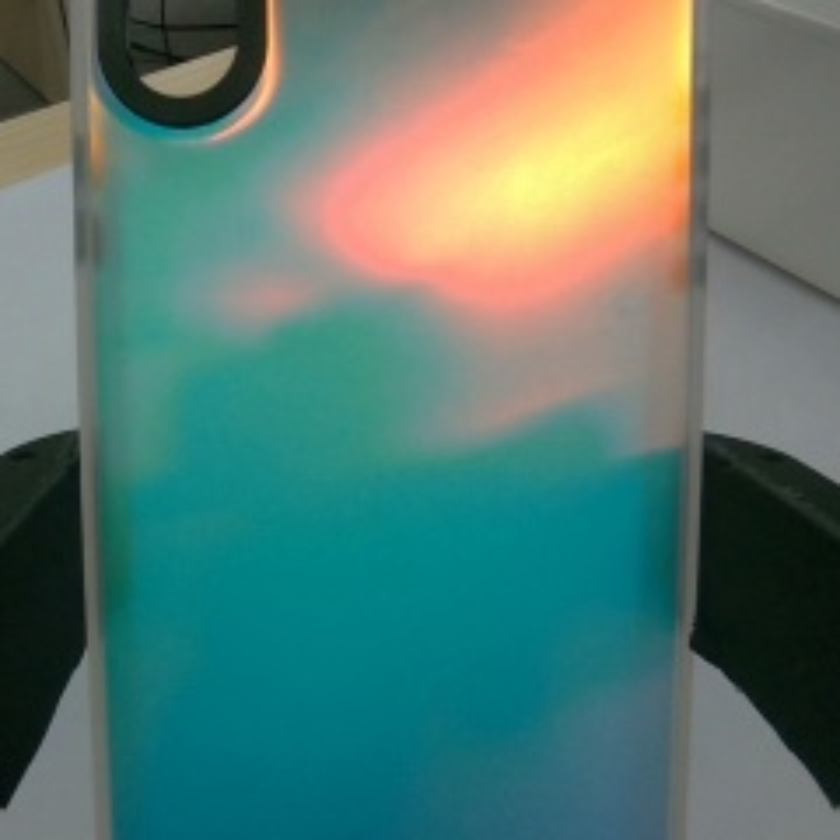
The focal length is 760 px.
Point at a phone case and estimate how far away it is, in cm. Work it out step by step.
Position in the image: (393, 435)
Endpoints: (85, 420), (694, 420)
Size in pixels = 694 − 85 = 609 px
Actual size ≈ 6.1 cm
Distance from the camera = focal length × actual size / size in pixels = 760 × 6.1 / 609 = 7.6 cm
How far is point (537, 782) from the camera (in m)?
0.08
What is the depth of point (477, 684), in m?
0.08
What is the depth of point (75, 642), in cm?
8.6
